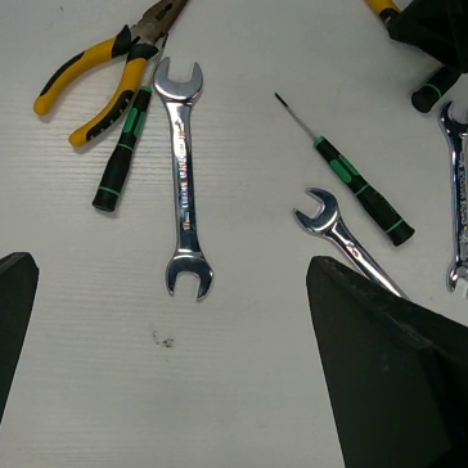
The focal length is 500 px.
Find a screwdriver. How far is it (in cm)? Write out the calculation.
Position in the image: (378, 207)
Edges: (276, 97), (406, 239)
Apparent size = √((406 - 276)² + (239 - 97)²) = 193 px
Real size ≈ 14.2 cm
Distance from the camera = focal length · real size / apparent size = 500 · 14.2 / 193 = 36.8 cm
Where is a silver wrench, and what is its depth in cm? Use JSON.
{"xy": [329, 226], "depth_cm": 36.8}
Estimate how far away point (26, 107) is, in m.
0.38
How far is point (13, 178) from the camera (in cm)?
36.8
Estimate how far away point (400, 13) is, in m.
0.36
